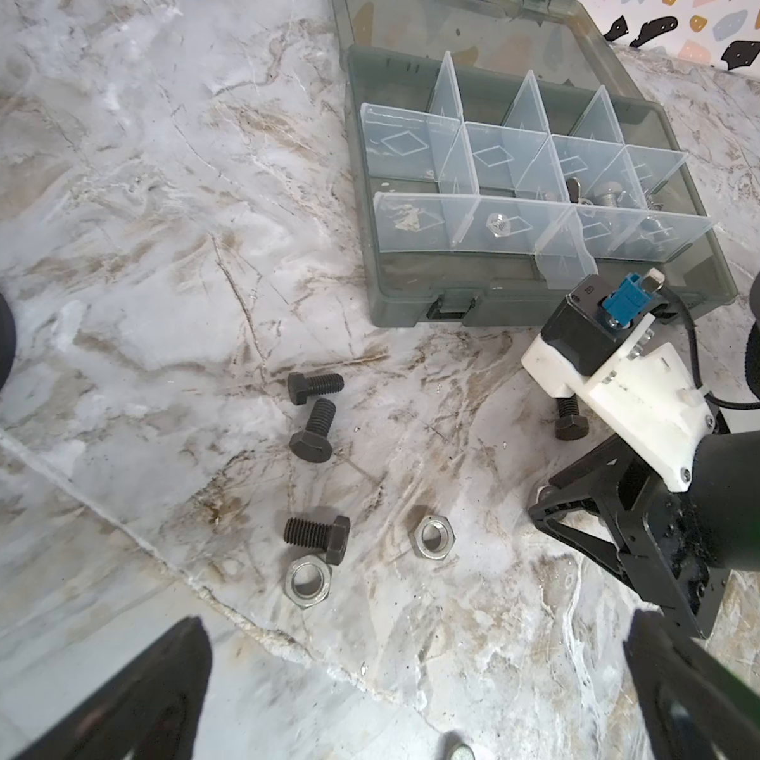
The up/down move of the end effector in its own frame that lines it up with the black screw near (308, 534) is 79 mm down.
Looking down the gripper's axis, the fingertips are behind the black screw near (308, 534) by 112 mm.
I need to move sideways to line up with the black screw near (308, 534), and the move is 61 mm left.
